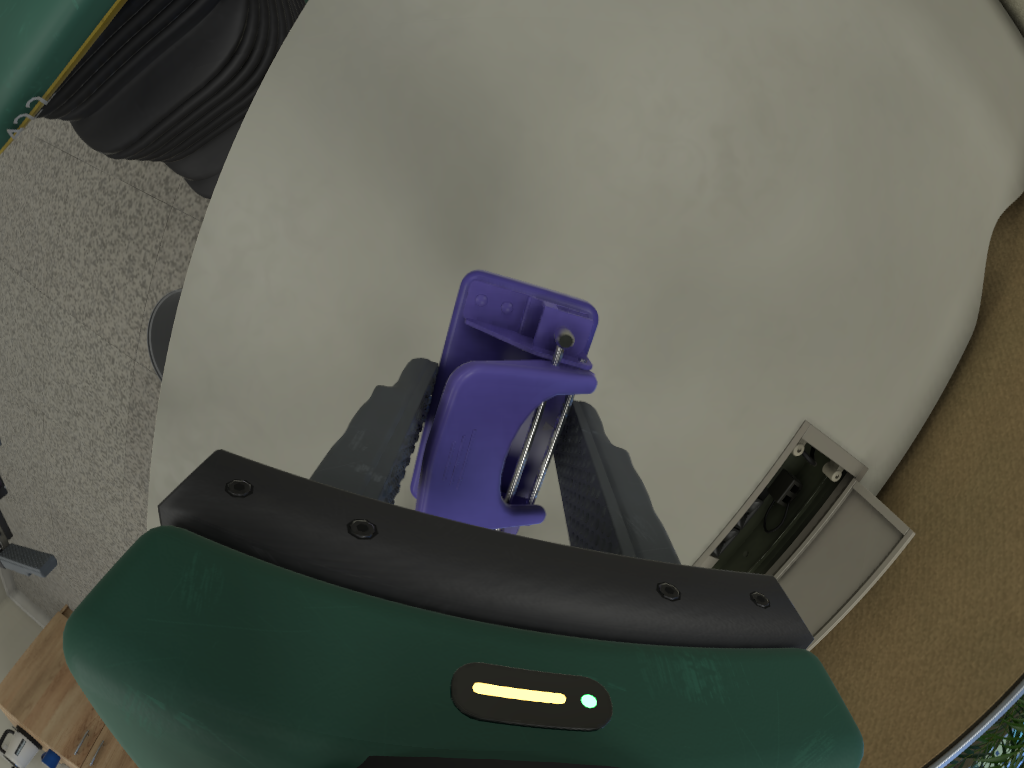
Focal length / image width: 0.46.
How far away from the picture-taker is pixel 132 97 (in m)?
0.335

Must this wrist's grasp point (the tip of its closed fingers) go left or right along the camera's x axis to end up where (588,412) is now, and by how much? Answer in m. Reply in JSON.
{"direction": "right", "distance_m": 0.034}

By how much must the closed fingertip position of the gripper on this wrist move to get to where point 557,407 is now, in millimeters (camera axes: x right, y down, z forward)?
(23, 0, -5)

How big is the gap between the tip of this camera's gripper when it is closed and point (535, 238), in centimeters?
19.2

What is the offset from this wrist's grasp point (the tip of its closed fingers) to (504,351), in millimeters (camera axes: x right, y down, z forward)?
(3, -22, -13)

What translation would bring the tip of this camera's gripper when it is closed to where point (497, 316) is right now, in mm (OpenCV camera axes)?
(1, -34, -19)

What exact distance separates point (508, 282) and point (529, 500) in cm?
8.1

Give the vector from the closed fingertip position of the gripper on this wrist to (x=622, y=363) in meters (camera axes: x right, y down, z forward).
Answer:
(0.095, -0.026, 0.184)

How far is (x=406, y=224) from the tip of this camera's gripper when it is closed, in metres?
0.206

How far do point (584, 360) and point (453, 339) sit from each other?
0.162ft

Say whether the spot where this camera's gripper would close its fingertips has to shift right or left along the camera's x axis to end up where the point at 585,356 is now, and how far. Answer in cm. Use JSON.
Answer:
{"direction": "right", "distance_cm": 3.2}

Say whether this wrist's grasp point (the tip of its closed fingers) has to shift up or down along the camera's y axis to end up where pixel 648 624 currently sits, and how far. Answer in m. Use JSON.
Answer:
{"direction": "down", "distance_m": 0.026}

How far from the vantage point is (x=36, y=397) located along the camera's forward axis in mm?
1160

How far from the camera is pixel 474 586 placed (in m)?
0.061

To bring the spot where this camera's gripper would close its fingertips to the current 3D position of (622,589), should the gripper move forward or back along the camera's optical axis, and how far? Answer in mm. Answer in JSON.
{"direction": "back", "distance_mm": 117}

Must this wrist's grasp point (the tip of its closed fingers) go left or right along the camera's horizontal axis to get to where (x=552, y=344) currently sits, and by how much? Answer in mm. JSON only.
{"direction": "right", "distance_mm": 19}

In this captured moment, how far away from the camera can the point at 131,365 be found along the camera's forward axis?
1.131 metres

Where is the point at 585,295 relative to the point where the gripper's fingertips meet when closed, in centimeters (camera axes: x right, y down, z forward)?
(6.2, -7.7, 16.5)

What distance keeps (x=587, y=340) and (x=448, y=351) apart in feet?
0.170

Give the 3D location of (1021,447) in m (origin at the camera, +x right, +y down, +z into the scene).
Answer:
(0.513, 0.064, 0.265)
